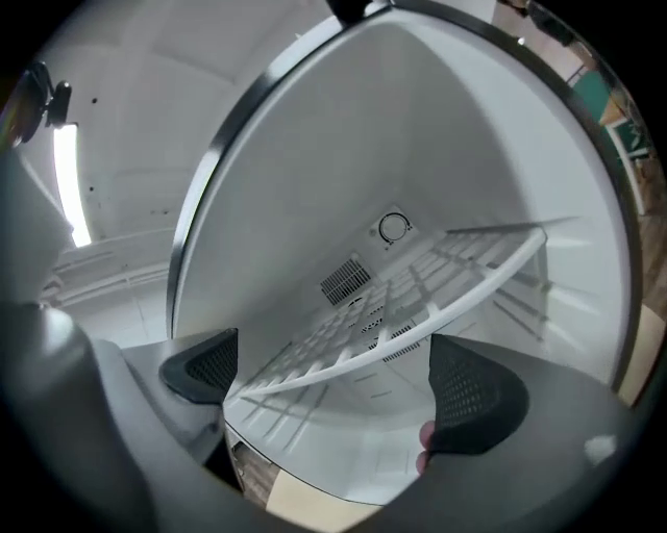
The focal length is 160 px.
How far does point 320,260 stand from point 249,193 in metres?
0.210

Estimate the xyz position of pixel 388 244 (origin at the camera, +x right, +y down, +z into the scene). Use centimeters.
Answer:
(8.5, -3.0, 23.5)

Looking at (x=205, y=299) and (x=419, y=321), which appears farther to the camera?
(x=419, y=321)

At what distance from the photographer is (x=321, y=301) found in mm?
297

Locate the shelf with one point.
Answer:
(412,292)

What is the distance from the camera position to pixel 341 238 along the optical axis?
0.254 meters

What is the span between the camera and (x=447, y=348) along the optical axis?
78mm

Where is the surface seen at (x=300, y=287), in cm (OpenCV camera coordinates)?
(-6.5, 4.8, 30.7)

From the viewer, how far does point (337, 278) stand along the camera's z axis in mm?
277

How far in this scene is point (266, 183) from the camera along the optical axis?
7.4 cm

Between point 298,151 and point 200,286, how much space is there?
12.0 centimetres

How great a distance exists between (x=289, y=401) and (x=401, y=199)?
1.273 ft

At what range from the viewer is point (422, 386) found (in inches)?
9.77

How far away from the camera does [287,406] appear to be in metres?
0.215

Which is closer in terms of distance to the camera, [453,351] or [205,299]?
[453,351]

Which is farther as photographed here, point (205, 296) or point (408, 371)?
point (408, 371)

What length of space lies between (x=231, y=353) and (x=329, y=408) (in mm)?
311

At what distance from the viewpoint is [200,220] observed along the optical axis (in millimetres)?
66
